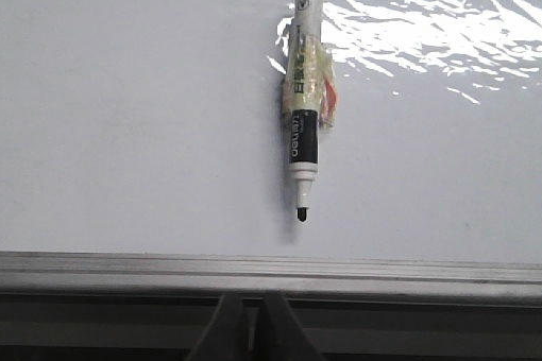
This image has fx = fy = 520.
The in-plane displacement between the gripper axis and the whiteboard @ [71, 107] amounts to 9.9 cm to the left and 0.7 cm up.
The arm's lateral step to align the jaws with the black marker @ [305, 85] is 3.1 cm to the right.
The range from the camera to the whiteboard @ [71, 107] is 29.6 cm.
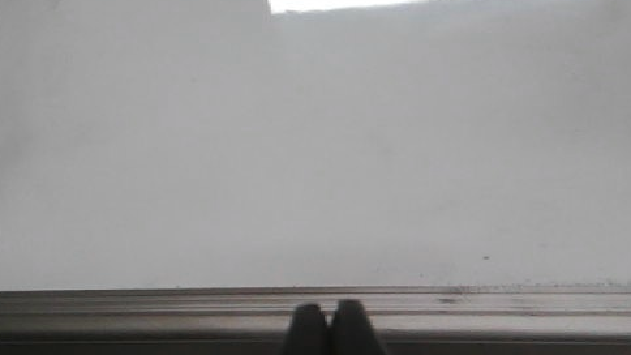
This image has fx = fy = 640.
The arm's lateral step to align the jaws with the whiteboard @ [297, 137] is 1.2 cm to the left.
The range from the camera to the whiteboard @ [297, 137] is 27.1 cm.
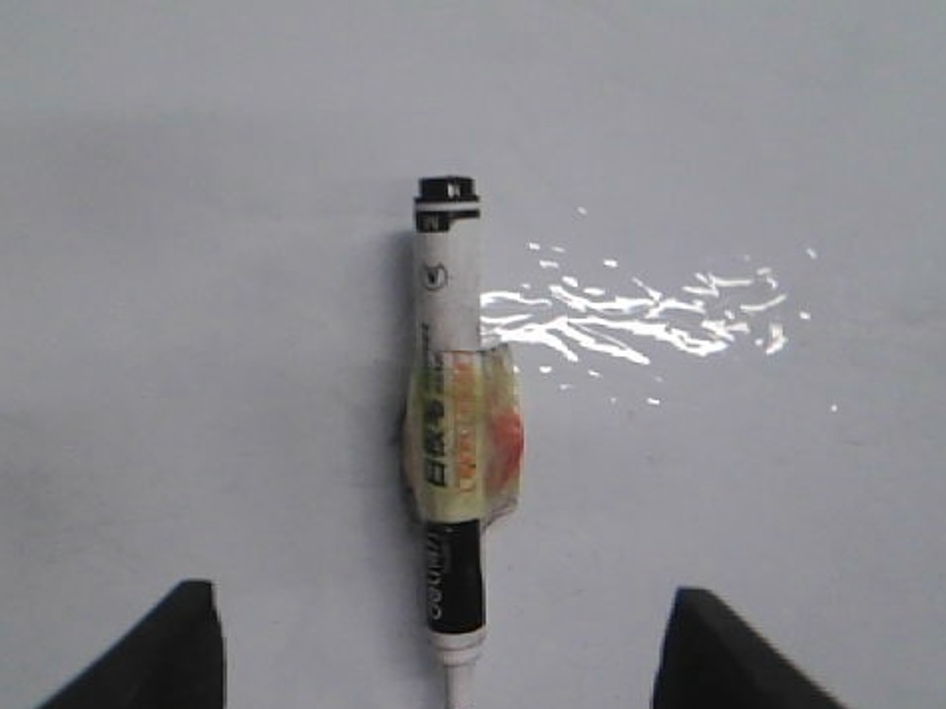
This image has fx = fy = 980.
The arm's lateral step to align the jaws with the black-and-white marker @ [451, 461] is 0.3 cm to the right.
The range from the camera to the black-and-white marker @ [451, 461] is 22.8 cm.
